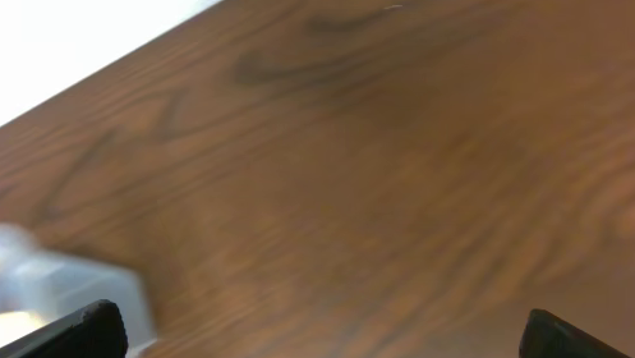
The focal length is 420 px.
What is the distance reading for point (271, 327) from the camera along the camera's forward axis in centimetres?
32.3

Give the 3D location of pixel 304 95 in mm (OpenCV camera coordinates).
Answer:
(-11, -73, 365)

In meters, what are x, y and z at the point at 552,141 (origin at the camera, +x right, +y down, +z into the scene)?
(0.183, -0.029, 0.322)

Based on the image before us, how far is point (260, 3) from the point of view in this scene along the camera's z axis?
0.396 meters

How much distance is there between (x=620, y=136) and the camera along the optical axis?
0.314 m

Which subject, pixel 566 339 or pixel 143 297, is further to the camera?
pixel 143 297

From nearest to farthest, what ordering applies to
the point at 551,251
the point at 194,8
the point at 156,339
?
the point at 551,251, the point at 156,339, the point at 194,8

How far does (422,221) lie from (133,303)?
0.814 ft

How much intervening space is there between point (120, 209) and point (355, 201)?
0.687 ft

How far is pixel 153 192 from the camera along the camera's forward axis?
367 millimetres

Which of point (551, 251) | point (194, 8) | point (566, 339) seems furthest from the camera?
point (194, 8)

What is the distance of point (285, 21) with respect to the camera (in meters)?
0.387

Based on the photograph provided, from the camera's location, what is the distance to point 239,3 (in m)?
0.400

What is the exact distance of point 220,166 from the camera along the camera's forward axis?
36.2cm

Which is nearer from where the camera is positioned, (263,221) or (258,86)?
(263,221)

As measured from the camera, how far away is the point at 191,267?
0.345 m

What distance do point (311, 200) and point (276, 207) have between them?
0.097 feet

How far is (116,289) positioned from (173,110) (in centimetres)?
16.5

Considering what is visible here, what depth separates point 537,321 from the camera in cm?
8.8

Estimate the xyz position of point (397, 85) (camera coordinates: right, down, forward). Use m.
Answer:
(0.068, -0.079, 0.353)

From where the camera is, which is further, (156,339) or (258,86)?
(258,86)

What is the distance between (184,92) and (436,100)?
22.6 cm

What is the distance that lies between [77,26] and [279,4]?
0.177 m
